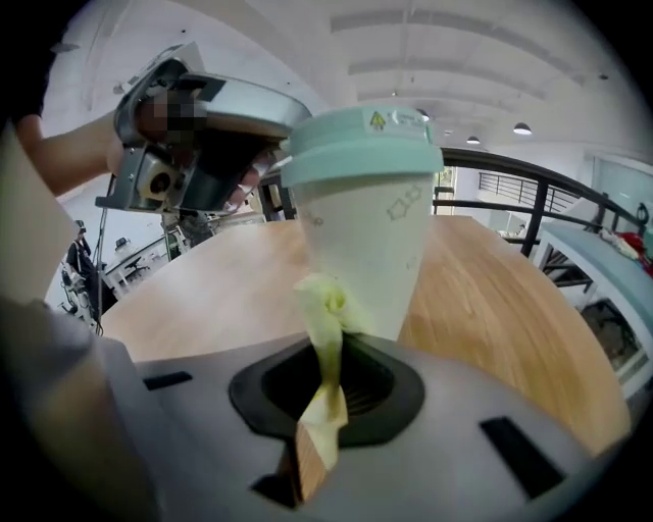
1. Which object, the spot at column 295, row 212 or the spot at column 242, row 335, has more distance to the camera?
spot at column 295, row 212
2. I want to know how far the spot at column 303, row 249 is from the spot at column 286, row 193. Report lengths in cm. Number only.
50.7
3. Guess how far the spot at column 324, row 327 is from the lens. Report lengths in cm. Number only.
8.2
